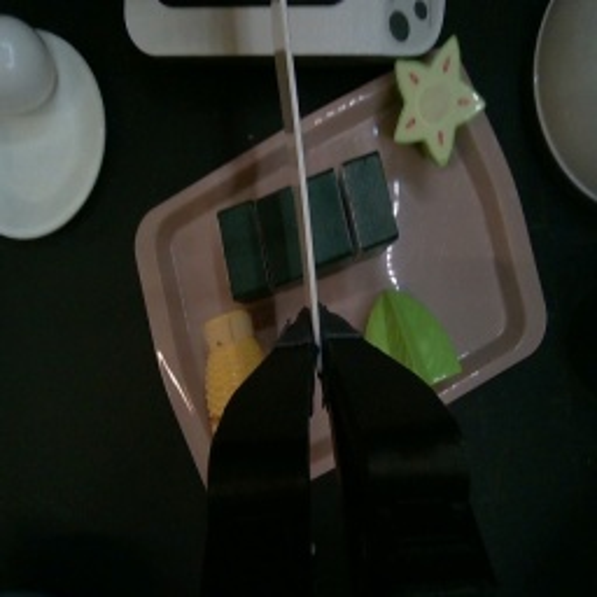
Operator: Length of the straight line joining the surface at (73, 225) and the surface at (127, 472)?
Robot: 122 mm
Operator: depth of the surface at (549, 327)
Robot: 219 mm
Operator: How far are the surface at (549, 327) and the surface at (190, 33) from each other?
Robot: 241 mm
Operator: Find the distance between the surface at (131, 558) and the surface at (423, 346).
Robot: 201 mm
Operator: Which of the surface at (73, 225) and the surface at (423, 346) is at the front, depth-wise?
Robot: the surface at (423, 346)
